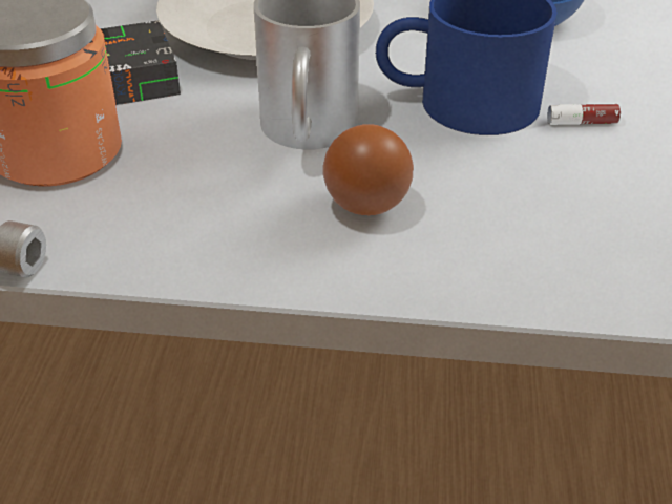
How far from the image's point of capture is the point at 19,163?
0.590m

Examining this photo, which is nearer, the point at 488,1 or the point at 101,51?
the point at 101,51

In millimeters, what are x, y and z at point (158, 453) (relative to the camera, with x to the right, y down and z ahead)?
(-229, 259, 1179)

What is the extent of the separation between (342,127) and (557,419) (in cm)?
72.1

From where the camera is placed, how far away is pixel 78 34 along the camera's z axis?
1.830 ft

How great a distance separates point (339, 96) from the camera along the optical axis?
622mm

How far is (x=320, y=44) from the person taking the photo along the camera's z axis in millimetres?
590

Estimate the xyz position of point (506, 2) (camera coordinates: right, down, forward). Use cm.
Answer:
(12.6, -18.4, 67.7)

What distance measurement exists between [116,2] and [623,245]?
1.650ft

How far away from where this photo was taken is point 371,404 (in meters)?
1.241

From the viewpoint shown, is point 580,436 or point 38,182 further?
point 580,436

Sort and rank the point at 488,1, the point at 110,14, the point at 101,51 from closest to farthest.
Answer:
1. the point at 101,51
2. the point at 488,1
3. the point at 110,14

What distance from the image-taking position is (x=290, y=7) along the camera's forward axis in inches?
25.29

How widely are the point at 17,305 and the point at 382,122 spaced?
286mm

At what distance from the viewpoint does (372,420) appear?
122.1 centimetres

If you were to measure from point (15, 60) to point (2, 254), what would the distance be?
118 mm

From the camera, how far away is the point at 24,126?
570 mm
